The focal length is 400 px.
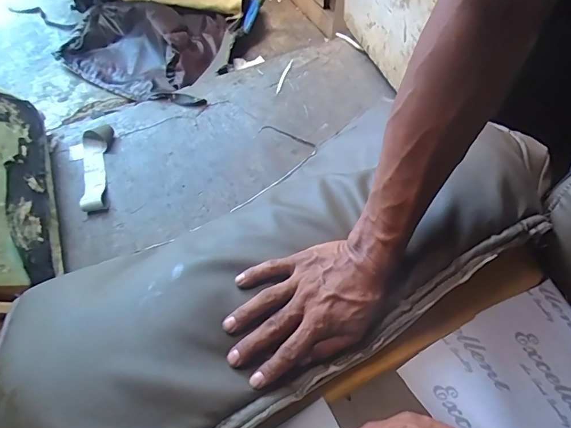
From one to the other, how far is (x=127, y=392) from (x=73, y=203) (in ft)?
2.515

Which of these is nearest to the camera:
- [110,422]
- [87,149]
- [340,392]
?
[110,422]

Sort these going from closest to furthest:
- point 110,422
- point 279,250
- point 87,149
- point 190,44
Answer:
1. point 110,422
2. point 279,250
3. point 87,149
4. point 190,44

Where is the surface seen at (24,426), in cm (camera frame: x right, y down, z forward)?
(-23.2, 18.9, 35.7)

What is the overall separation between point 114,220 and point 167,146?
0.821 ft

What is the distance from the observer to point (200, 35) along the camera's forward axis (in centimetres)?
140.4

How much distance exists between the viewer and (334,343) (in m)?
0.400

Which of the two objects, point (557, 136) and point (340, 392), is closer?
point (340, 392)

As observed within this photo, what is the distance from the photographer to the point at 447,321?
0.439 m

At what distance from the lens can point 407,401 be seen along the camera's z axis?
0.404 m

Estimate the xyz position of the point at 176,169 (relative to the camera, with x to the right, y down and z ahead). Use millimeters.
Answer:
(-289, -119, 1061)

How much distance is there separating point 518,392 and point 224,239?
0.340 meters

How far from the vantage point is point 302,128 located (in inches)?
43.00

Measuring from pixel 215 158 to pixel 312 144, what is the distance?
0.262 meters

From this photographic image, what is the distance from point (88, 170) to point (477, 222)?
37.90 inches

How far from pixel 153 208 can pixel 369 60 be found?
0.767 m

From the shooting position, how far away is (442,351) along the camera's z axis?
41.8cm

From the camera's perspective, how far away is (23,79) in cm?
137.4

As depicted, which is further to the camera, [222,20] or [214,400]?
[222,20]

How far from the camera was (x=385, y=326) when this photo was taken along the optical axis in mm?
416

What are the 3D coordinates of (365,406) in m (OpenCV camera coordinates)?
(0.080, 0.192, 0.406)

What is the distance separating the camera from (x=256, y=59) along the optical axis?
4.549 ft

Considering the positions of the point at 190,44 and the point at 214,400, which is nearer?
the point at 214,400
